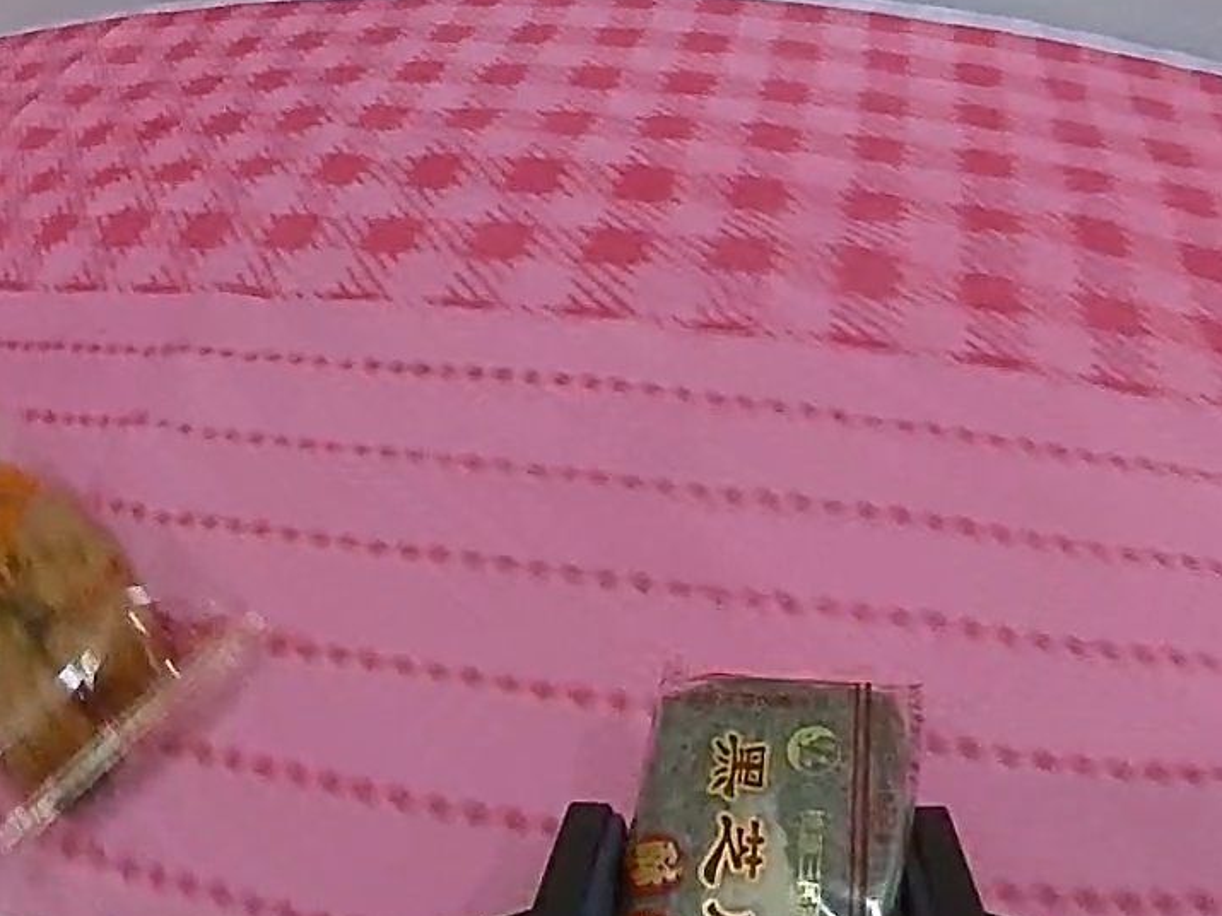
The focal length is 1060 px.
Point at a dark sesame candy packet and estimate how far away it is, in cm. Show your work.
Position in the image: (769, 884)
Edges: (631, 861), (902, 883)
Apparent size = sqrt((902 - 631)**2 + (883 - 861)**2) = 272 px
Physical size ~ 2.8 cm
Depth = focal length * physical size / apparent size = 1060 * 2.8 / 272 = 10.9 cm
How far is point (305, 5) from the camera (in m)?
0.293
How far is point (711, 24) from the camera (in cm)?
27.5
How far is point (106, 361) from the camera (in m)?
0.184
